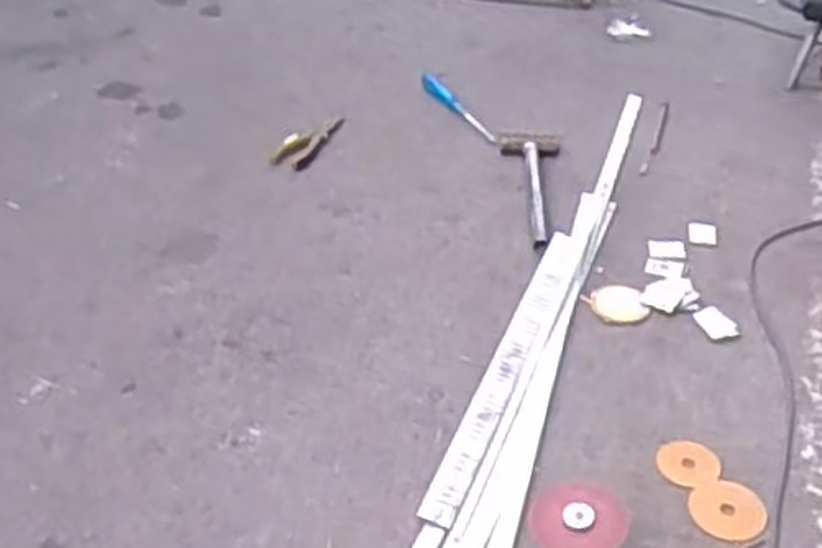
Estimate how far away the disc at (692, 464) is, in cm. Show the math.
Edge pixels: (655, 464), (721, 464)
True span parallel to the image plane: about 7.7 cm
Span in pixels = 721 - 655 = 66 px
Focal length: about 1040 px
Distance from the camera = focal length * true span / span in pixels = 1040 * 7.7 / 66 = 121.3 cm
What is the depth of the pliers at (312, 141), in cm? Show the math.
Edge pixels: (340, 116), (294, 172)
True span parallel to the image plane: about 11.5 cm
Span in pixels = sqrt((340 - 294)^2 + (172 - 116)^2) = 72 px
Distance from the camera = focal length * true span / span in pixels = 1040 * 11.5 / 72 = 166.1 cm
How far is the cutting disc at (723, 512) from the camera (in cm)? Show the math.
Edge pixels: (688, 512), (768, 512)
True span parallel to the image plane: about 8.8 cm
Span in pixels = 768 - 688 = 80 px
Distance from the camera = focal length * true span / span in pixels = 1040 * 8.8 / 80 = 114.4 cm
